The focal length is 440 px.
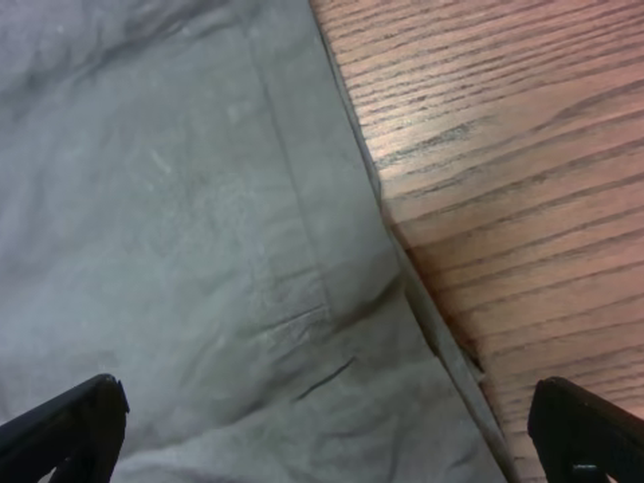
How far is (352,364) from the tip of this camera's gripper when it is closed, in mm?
87

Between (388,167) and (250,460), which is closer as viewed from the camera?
(388,167)

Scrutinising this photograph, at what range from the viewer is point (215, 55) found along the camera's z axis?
18.0 centimetres

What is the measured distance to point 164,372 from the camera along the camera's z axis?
19.7cm

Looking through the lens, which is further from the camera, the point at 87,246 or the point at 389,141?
the point at 87,246

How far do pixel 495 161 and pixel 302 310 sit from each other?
96mm

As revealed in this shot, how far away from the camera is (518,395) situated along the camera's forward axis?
16.8 centimetres

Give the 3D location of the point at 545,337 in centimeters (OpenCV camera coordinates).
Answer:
(8.6, 3.7, 16.5)

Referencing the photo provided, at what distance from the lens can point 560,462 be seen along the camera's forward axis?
84 mm

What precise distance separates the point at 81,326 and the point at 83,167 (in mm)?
74

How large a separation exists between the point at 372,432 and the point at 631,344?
0.105 m

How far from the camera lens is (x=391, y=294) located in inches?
6.87

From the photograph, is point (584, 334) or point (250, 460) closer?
point (584, 334)

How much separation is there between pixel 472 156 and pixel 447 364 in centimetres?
8.2

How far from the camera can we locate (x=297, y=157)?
17.7 cm

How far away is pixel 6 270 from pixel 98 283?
0.050 metres

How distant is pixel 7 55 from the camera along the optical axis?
0.651ft

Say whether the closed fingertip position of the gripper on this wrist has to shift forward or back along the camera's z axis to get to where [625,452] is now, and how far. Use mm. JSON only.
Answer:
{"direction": "back", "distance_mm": 29}

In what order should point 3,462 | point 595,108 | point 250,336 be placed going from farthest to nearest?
point 250,336
point 595,108
point 3,462

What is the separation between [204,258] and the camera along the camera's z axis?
18.8cm

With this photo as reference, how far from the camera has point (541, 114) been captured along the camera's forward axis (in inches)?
6.24

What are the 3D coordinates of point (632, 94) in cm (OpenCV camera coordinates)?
(11.1, -5.2, 15.2)

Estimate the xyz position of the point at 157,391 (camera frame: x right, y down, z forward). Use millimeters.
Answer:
(-75, 68, 198)

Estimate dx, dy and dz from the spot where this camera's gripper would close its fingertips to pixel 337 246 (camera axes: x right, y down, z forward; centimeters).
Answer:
(0.5, -3.3, 8.2)

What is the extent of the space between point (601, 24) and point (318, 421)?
187 mm

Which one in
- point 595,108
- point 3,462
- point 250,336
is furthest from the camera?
point 250,336

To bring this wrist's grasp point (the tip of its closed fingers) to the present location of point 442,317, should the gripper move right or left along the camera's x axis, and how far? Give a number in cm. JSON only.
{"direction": "right", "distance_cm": 4.6}
